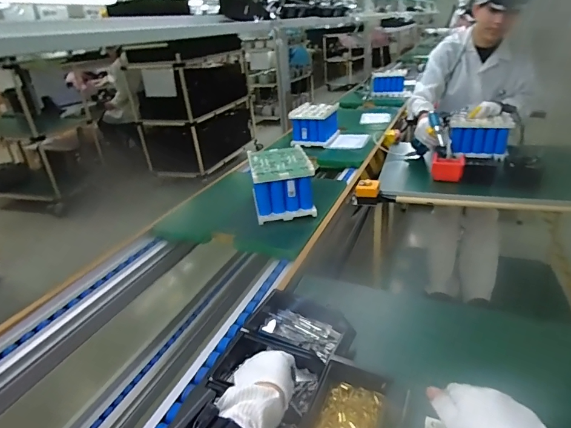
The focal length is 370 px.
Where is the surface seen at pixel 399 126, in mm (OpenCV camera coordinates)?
(682, -522, 2196)

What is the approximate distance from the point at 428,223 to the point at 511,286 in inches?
17.22

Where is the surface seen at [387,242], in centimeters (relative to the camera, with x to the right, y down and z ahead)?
(51.0, 14.3, 185.3)

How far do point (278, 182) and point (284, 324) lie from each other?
0.44m

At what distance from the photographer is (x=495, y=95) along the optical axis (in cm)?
165.9

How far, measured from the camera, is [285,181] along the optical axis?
1052 millimetres

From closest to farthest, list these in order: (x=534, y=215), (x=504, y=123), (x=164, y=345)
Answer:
1. (x=164, y=345)
2. (x=504, y=123)
3. (x=534, y=215)

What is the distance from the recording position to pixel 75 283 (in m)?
0.96

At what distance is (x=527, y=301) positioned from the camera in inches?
61.35

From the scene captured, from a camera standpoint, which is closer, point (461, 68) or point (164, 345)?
point (164, 345)

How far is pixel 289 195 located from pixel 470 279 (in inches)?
38.26

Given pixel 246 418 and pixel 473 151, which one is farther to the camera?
pixel 473 151

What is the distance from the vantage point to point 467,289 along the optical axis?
1546 millimetres

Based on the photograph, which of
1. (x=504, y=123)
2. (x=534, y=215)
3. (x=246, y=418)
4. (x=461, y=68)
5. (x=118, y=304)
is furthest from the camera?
(x=534, y=215)

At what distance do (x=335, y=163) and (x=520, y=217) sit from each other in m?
1.46

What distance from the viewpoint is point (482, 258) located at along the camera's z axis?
5.119 ft

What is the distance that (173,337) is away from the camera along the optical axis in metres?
1.27

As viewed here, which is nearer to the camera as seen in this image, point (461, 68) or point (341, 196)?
point (341, 196)

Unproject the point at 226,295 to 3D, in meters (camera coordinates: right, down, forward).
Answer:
(-0.225, 0.312, 1.432)

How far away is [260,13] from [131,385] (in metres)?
1.27

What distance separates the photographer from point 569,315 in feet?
4.75

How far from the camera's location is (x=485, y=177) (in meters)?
1.29

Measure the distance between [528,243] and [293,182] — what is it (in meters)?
1.99
